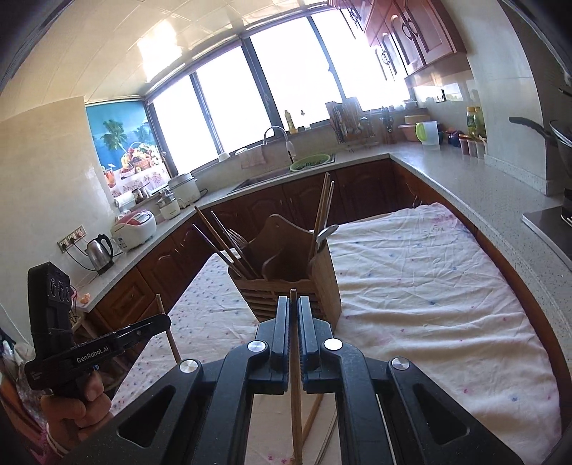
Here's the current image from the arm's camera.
A straight line from the fork at pixel x=237, y=236 to pixel x=443, y=327 would be 36.5 centimetres long.
Looking at pixel x=323, y=136 and the fork at pixel x=237, y=236, what sits nearer the lens is the fork at pixel x=237, y=236.
Out of pixel x=298, y=222 and pixel x=443, y=327, the one further from the camera is pixel x=298, y=222.
The z-distance from the camera to pixel x=233, y=121 is 189.8 centimetres.
Of pixel x=304, y=376 and pixel x=143, y=184, the one with the larger depth is pixel x=143, y=184.
Pixel x=304, y=376 and pixel x=143, y=184 are 236.7 centimetres apart.
Relative to the camera, pixel x=245, y=318 sits at a depth of 42.2 centimetres.
